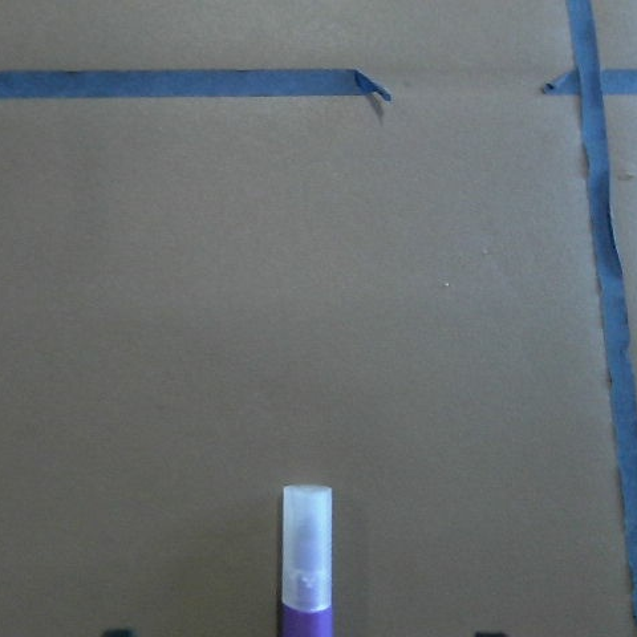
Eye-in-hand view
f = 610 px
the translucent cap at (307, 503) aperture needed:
15 millimeters
